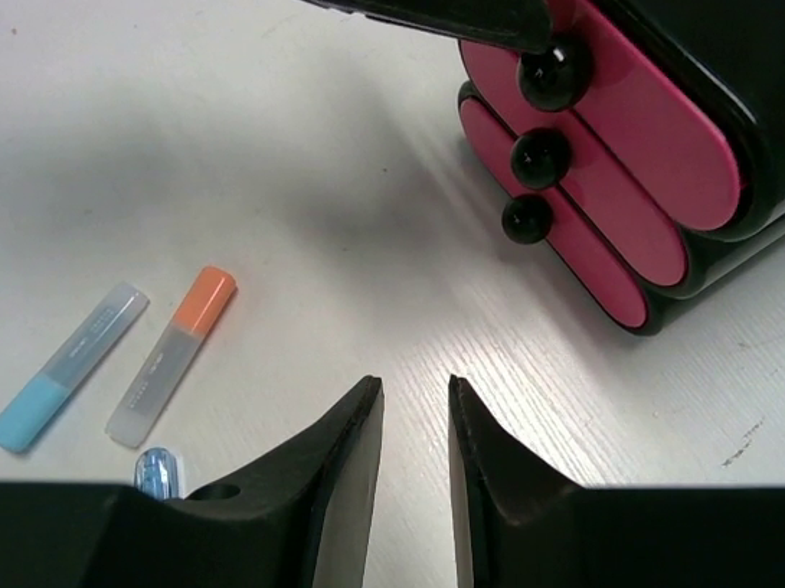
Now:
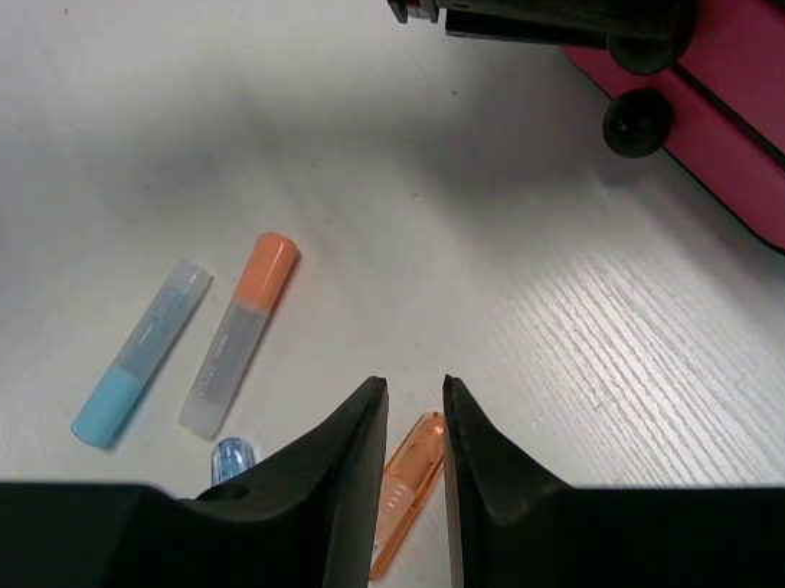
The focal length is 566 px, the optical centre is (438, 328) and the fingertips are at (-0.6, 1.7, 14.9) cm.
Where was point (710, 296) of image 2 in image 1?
[571, 355]
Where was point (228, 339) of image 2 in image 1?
[163, 358]
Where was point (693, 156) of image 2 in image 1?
[565, 248]
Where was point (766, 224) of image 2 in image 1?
[613, 304]
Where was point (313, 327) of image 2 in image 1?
[244, 354]
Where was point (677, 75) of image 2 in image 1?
[558, 191]
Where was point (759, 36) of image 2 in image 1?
[609, 177]
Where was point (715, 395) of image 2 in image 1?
[570, 431]
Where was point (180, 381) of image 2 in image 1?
[108, 393]
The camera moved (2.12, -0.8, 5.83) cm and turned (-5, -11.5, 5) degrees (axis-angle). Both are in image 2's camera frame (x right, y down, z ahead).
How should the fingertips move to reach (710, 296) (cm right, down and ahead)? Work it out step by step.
In image 1: (571, 355)
Lens distortion: small, but the parallax is too slight for a reliable depth
Estimated depth ~ 26.4 cm
Right of the camera = (x - centre x) * depth / focal length = (710 - 438) * 26.4 / 566 = 12.7 cm
Down from the camera = (y - centre y) * depth / focal length = (296 - 328) * 26.4 / 566 = -1.5 cm
From the fingertips = (right, down, depth) - fingertips = (12.7, -1.5, 26.4) - (-0.6, 1.7, 14.9) = (13.3, -3.2, 11.5) cm
Between the fingers? no
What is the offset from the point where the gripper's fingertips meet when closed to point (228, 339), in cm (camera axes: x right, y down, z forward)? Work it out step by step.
In image 1: (163, 358)
Lens distortion: small
Without the rotation = (163, 358) rotated by (5, 11.5, -5) degrees = (294, 325)
Shift in x = 294 - 228 = 66 px
Pixels from centre = 294 - 438 = -144 px
Depth = (focal length * move right - pixels from centre * move ahead) / shift = (566 * 2.12 - (-144) * 5.83) / 66 = (1199.92 - (-839.52)) / 66 = 2039.44 / 66 = 30.9 cm
Right of the camera = (x - centre x) * depth / focal length = (228 - 438) * 30.9 / 566 = -11.5 cm
Down from the camera = (y - centre y) * depth / focal length = (339 - 328) * 30.9 / 566 = 0.6 cm
From the fingertips = (right, down, depth) - fingertips = (-11.5, 0.6, 30.9) - (-0.6, 1.7, 14.9) = (-10.9, -1.1, 16.0) cm
Between the fingers? no
